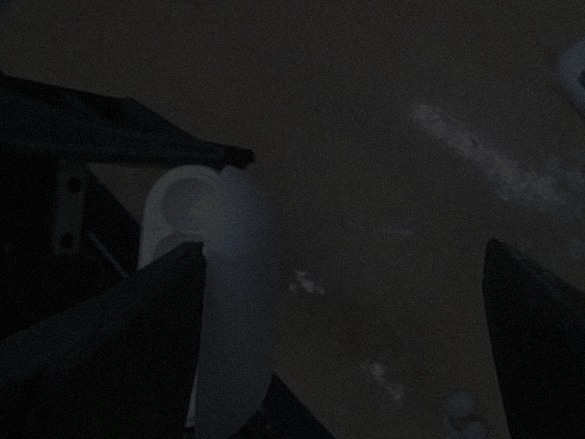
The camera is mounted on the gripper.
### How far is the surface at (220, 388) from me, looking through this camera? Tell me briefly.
Around 16.3 centimeters.

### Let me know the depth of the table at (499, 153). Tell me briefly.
The camera is 36.8 centimeters from the table at (499, 153).

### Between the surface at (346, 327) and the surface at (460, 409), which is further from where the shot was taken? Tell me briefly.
The surface at (346, 327) is more distant.

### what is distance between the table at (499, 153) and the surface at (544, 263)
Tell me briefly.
My estimate is 7.1 centimeters.

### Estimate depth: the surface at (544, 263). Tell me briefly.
Close to 34.3 centimeters.

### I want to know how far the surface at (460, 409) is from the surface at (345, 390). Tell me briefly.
It comes to 7.4 centimeters.

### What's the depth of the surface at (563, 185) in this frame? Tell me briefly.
The camera is 34.7 centimeters from the surface at (563, 185).

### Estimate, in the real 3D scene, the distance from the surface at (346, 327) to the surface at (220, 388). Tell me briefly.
About 23.6 centimeters, straight-line.

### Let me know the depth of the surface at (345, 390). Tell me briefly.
The depth is 38.2 centimeters.

